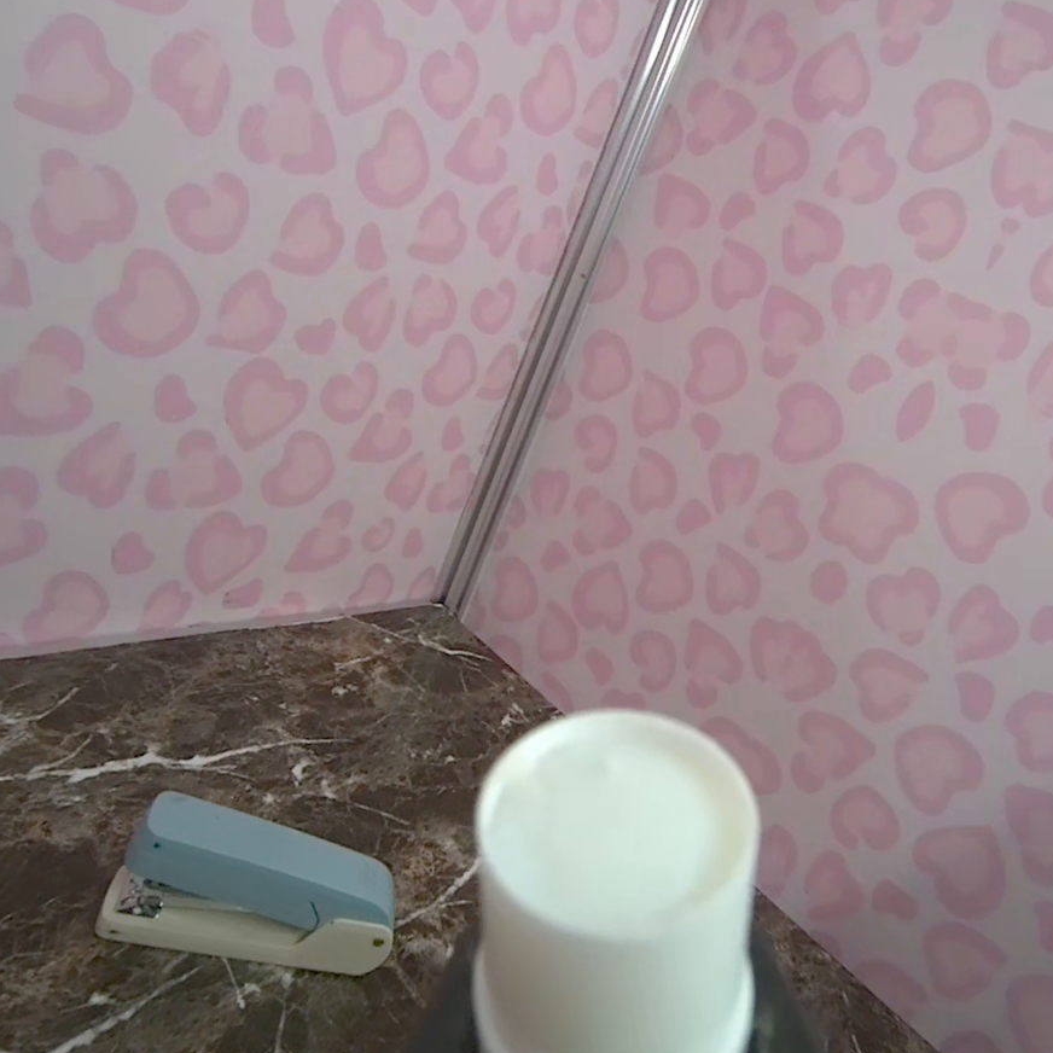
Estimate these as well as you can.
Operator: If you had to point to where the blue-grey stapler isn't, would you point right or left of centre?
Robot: Right
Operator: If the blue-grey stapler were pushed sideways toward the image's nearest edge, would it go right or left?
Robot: Left
